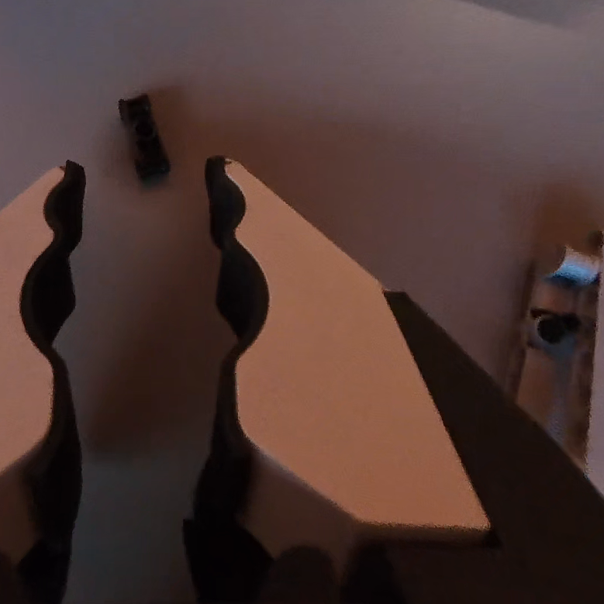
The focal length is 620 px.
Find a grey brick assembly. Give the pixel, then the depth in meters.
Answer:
(587, 373), 0.152 meters

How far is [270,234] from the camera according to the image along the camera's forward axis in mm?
108

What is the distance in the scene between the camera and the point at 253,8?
0.576 feet

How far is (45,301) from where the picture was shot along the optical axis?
0.095 metres

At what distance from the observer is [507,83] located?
0.620 feet

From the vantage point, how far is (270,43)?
6.86 inches

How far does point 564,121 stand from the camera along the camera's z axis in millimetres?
190

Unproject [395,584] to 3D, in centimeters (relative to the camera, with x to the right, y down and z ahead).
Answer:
(0.7, 2.6, 6.7)

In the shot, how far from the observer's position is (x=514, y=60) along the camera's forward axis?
7.54 inches

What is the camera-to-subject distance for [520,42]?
194 millimetres
